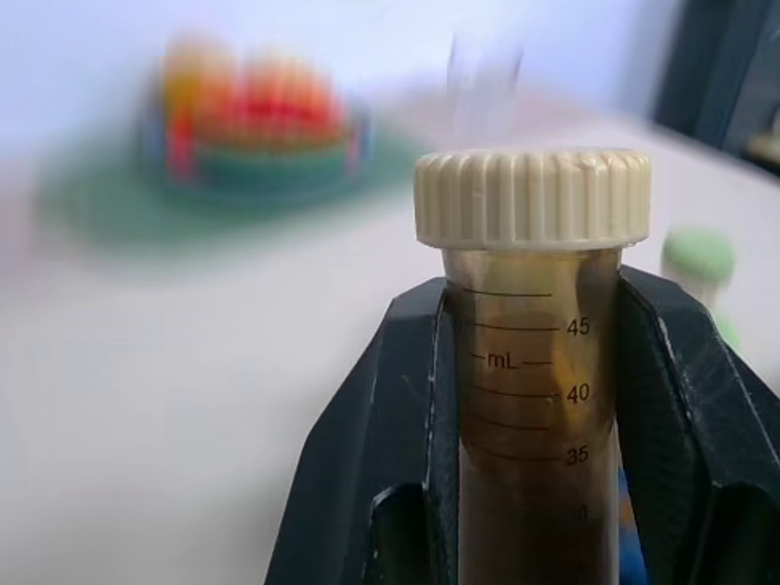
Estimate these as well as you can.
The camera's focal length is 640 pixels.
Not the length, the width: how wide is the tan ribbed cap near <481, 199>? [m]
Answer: 0.013 metres
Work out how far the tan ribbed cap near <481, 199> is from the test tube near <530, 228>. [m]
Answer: 0.008 metres
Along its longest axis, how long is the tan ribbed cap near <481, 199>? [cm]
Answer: 3.2 centimetres
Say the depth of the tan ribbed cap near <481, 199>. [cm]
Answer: 8.3 centimetres
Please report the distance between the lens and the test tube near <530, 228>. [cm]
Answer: 8.1 centimetres
